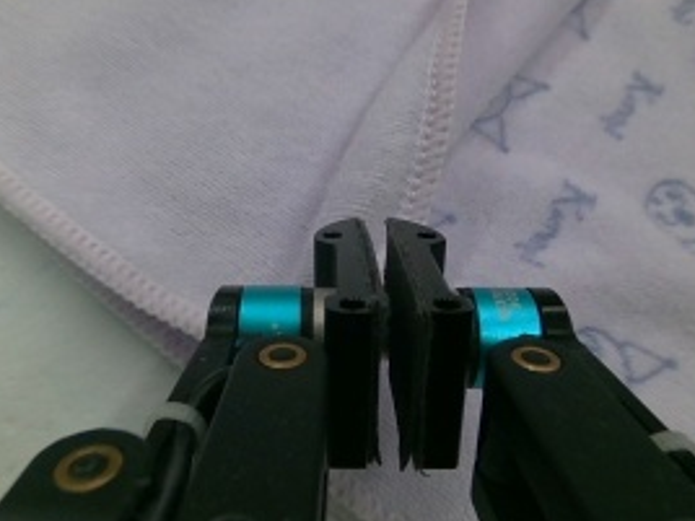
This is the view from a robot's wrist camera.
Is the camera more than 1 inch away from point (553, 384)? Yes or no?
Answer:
Yes.
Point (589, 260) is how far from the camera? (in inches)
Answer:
Estimated at 5.0 inches.
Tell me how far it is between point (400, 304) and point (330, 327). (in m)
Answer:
I'd say 0.013 metres.
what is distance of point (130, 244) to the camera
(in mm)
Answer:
Close to 132 millimetres.
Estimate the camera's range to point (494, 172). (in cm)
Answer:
About 14.0 centimetres.
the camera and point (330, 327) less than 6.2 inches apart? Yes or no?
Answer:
Yes.
